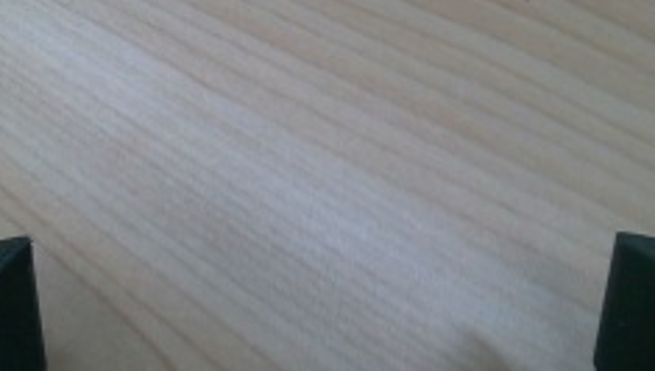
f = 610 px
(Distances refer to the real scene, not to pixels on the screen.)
How long would a straight line from pixel column 472, row 124 to pixel column 176, row 330 be? Use a full sentence.
=> The straight-line distance between pixel column 472, row 124 and pixel column 176, row 330 is 75 millimetres.
Depth ordering question: pixel column 176, row 330 in front of pixel column 472, row 124 relative to the camera?
=> yes
Guess how far pixel column 176, row 82 is from the lens. Use a full sentence.
=> The distance between the lens and pixel column 176, row 82 is 122 millimetres.
Where along the depth axis is pixel column 124, row 305, counting from the camera? Use a full sentence.
=> In camera coordinates, pixel column 124, row 305 has a depth of 100 millimetres.
Find the distance between pixel column 645, row 218 and pixel column 124, row 305. Use a full sentence.
=> A string stretched from pixel column 645, row 218 to pixel column 124, row 305 would measure 105 millimetres.
What's the depth of pixel column 645, row 218 in this frame? Use a full sentence.
=> From the viewpoint of this photo, pixel column 645, row 218 is 131 millimetres away.
Camera distance of pixel column 268, row 59? Use a full sentence.
=> Relative to the camera, pixel column 268, row 59 sits at a depth of 129 millimetres.
